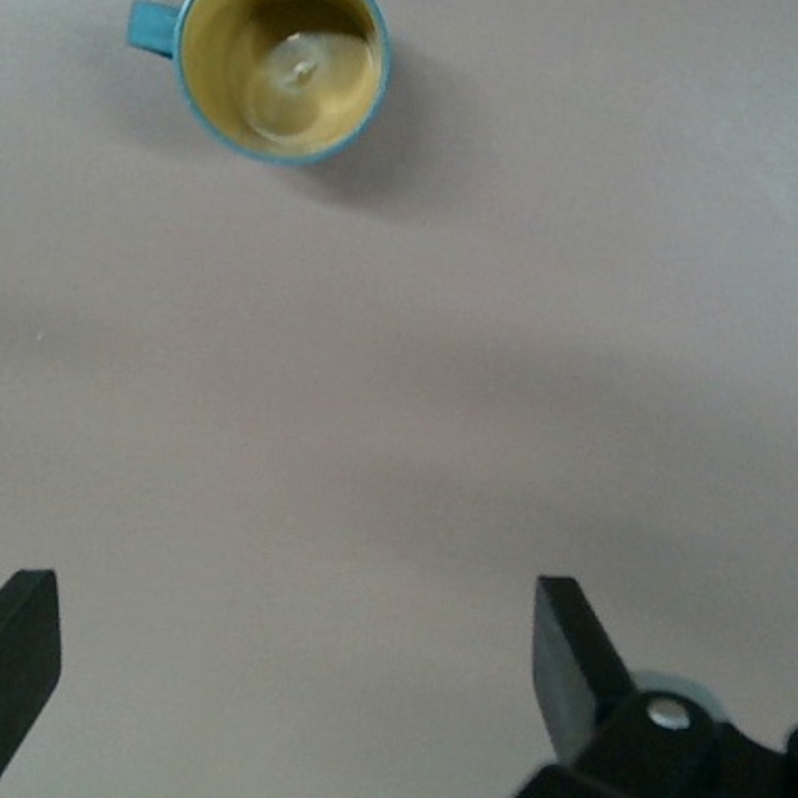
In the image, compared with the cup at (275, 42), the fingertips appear lower.
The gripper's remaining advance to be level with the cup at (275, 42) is 10.0in.
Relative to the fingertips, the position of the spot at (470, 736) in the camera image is lower.
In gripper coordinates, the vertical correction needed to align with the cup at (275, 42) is 6.2in up.
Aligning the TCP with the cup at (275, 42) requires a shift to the left.
